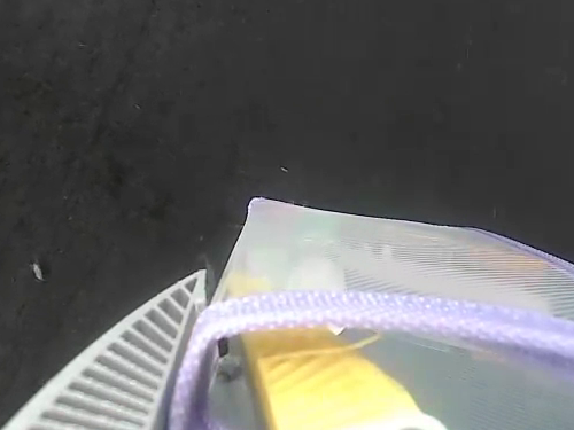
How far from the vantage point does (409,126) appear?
301mm

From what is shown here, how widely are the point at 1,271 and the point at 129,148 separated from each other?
3.40 inches

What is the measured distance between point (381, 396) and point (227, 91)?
8.59 inches

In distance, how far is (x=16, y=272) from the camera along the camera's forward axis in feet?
0.845

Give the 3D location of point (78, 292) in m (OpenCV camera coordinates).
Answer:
(-0.105, 0.039, 0.263)

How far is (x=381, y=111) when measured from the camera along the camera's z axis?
0.298 metres

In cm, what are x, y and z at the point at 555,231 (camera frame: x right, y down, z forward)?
(16.1, 0.9, 31.9)

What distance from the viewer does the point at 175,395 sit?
3.89 inches

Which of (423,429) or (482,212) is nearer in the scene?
(423,429)

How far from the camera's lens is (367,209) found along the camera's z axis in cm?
29.6

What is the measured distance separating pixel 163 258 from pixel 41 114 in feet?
0.313

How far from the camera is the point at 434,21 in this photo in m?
0.305

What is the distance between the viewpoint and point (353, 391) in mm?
92

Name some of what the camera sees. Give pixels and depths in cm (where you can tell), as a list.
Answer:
- pouch [434,274]
- counter [91,69]: 26.5 cm

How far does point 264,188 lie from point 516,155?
15.3cm

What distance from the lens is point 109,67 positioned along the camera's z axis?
26.7 cm
